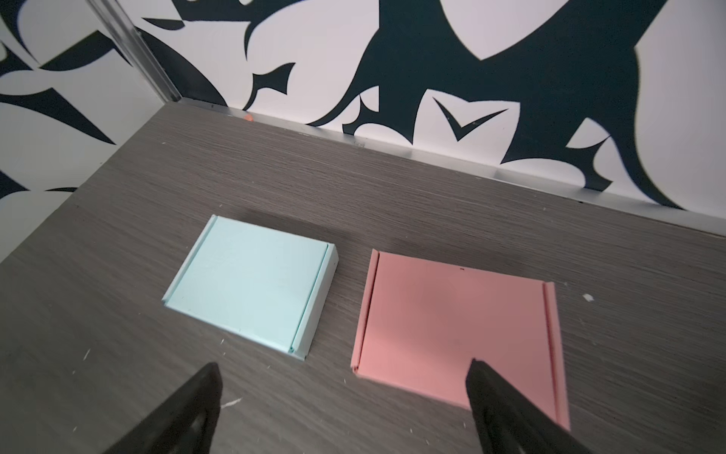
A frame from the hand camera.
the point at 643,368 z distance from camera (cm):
21
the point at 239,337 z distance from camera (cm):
27
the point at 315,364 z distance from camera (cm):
25
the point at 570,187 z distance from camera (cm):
32
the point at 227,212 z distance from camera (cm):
36
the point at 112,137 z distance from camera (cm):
50
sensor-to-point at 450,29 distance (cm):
26
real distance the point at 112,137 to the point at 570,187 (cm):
78
